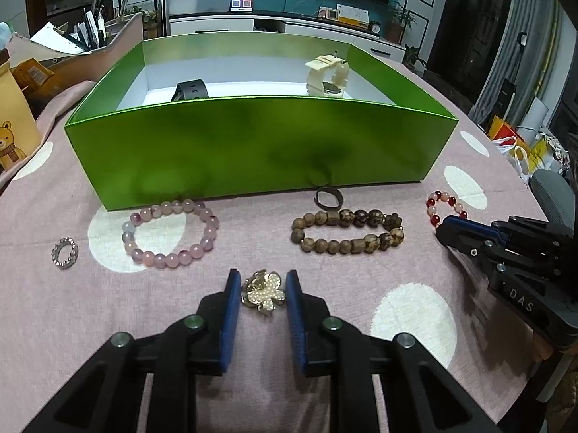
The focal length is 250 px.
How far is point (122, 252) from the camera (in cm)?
13.3
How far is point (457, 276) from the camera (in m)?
0.139
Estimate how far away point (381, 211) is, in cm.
17.1
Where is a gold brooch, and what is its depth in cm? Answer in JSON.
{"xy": [260, 289], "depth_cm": 11.7}
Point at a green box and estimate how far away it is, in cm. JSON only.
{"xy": [245, 144], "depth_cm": 13.2}
